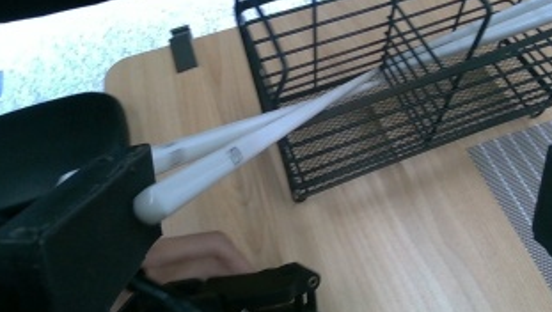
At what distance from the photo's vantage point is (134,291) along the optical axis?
17.0 centimetres

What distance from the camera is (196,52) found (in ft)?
1.21

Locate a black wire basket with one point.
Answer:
(467, 89)

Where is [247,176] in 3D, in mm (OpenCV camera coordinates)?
(-21, 15, 301)

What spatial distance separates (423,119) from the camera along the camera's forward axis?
0.982 feet

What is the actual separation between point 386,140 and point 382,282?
0.339ft

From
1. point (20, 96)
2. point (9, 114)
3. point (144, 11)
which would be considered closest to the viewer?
point (9, 114)

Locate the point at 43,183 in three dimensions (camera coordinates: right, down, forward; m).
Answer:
(-0.167, 0.019, 0.296)

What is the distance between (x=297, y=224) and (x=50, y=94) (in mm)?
1195

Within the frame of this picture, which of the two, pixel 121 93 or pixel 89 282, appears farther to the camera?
pixel 121 93

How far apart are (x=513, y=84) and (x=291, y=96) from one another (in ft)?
0.60

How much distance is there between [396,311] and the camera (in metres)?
0.24

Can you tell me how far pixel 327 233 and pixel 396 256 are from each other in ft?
0.16

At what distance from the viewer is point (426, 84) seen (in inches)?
6.87

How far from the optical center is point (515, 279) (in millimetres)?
239

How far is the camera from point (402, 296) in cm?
24.5

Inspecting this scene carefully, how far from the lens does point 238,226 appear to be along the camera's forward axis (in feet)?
0.93

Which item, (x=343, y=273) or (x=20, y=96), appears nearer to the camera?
(x=343, y=273)
